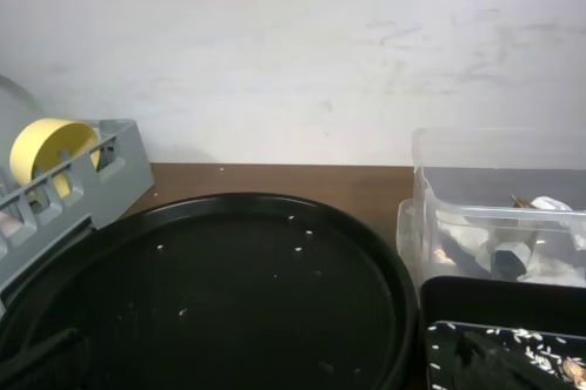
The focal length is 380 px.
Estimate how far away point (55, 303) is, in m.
0.372
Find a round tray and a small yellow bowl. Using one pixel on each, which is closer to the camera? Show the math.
Round tray: at (237, 295), depth ≈ 35.9 cm
Small yellow bowl: at (53, 135), depth ≈ 45.6 cm
Depths: 35.9 < 45.6
Closer: round tray
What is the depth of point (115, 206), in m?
0.516
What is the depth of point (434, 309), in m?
0.309
